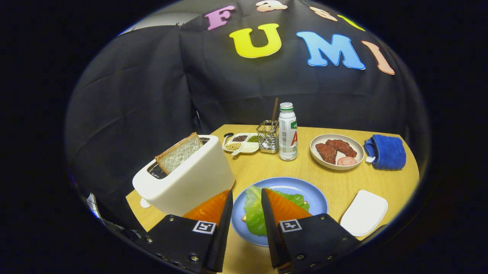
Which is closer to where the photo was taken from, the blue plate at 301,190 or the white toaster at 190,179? The white toaster is nearer.
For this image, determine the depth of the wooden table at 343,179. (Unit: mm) It's about 249 mm away.
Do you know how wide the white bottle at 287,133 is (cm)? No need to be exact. About 6 cm across.
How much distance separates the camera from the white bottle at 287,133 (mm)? The camera is 346 mm from the white bottle at 287,133.
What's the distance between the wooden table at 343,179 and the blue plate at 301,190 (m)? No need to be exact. Around 0.14 m.
